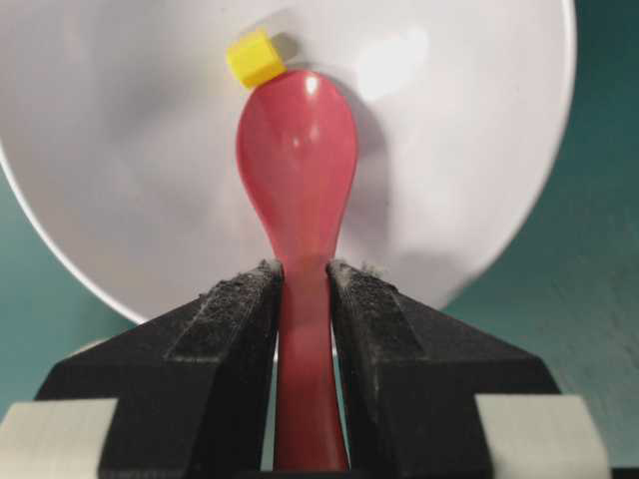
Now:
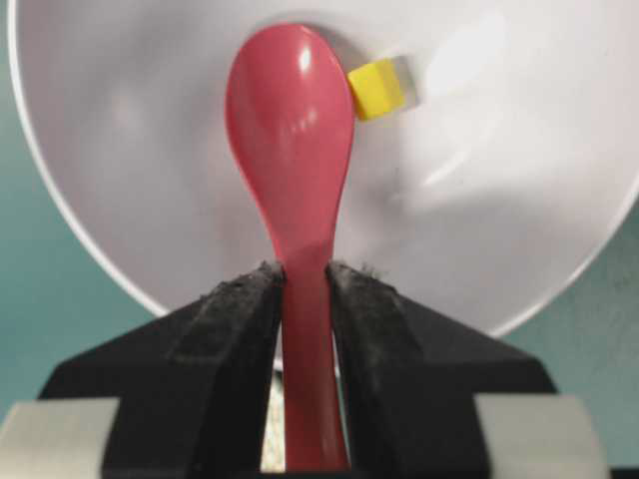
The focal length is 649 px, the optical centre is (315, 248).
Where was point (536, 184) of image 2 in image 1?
[444, 210]
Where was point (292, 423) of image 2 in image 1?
moved
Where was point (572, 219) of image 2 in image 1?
[470, 234]
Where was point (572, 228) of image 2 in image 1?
[469, 241]
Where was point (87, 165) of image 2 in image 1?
[36, 138]
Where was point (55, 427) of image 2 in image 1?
on the gripper
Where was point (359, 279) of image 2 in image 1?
on the gripper
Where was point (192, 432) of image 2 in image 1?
on the gripper
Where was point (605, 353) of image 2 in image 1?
hidden
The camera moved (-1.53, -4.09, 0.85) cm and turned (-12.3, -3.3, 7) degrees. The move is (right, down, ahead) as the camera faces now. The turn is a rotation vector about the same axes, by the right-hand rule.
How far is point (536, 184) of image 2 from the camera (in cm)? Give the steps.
In image 1: (444, 210)
Lens distortion: small
Without the rotation = (444, 210) rotated by (12.3, 3.3, -7) degrees = (475, 46)
Shift in y = 46 - 184 = -138 px
Pixels from centre = 46 - 248 = -202 px
Depth = (focal length * move down - pixels from centre * move ahead) / shift = (649 * (-4.09) - (-202) * 0.85) / (-138) = (-2654.41 - (-171.7)) / (-138) = -2482.71 / (-138) = 18.0 cm
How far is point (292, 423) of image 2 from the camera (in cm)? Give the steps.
In image 1: it moved, so can't triangulate
Estimated depth: about 12.8 cm
